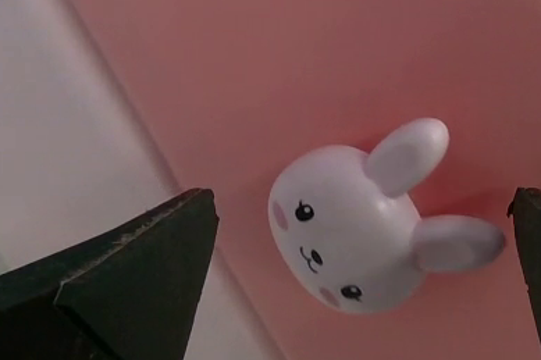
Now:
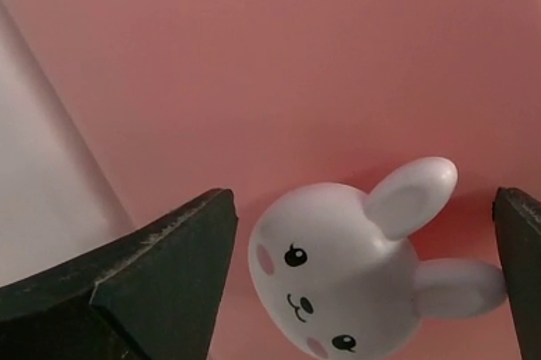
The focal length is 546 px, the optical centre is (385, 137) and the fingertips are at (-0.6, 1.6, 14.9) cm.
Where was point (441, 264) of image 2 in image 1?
[441, 220]
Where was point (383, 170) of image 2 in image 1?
[385, 132]
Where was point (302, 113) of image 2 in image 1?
[314, 87]
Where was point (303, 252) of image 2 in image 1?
[310, 208]
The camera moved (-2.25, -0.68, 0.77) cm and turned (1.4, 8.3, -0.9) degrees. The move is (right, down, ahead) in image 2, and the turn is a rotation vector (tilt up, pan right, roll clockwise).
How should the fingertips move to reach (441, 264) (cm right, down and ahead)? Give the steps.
Same point in image 1: (441, 220)
Lens distortion: small
Corrected for the turn = (441, 220) rotated by (-1.4, -8.3, 0.9) degrees = (360, 234)
Shift in x = 360 − 441 = -81 px
Pixels from centre = 360 − 385 = -25 px
Depth = (focal length × move right − pixels from centre × move ahead) / shift = (546 × (-2.25) − (-25) × 0.77) / (-81) = (-1228.5 − (-19.25)) / (-81) = -1209.25 / (-81) = 14.9 cm
Right of the camera = (x − centre x) × depth / focal length = (441 − 385) × 14.9 / 546 = 1.5 cm
Down from the camera = (y − centre y) × depth / focal length = (264 − 137) × 14.9 / 546 = 3.5 cm
Offset = (right, down, depth) − fingertips = (1.5, 3.5, 14.9) − (-0.6, 1.6, 14.9) = (2.1, 1.9, 0.0) cm
Between the fingers? maybe
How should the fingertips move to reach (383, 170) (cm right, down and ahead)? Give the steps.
Same point in image 1: (385, 132)
Lens distortion: small
Corrected for the turn = (385, 132) rotated by (-1.4, -8.3, 0.9) degrees = (305, 145)
Shift in x = 305 − 383 = -78 px
Pixels from centre = 305 − 385 = -80 px
Depth = (focal length × move right − pixels from centre × move ahead) / shift = (546 × (-2.25) − (-80) × 0.77) / (-78) = (-1228.5 − (-61.6)) / (-78) = -1166.9 / (-78) = 15.0 cm
Right of the camera = (x − centre x) × depth / focal length = (383 − 385) × 15.0 / 546 = -0.1 cm
Down from the camera = (y − centre y) × depth / focal length = (170 − 137) × 15.0 / 546 = 0.9 cm
Offset = (right, down, depth) − fingertips = (-0.1, 0.9, 15.0) − (-0.6, 1.6, 14.9) = (0.5, -0.7, 0.1) cm
Between the fingers? maybe
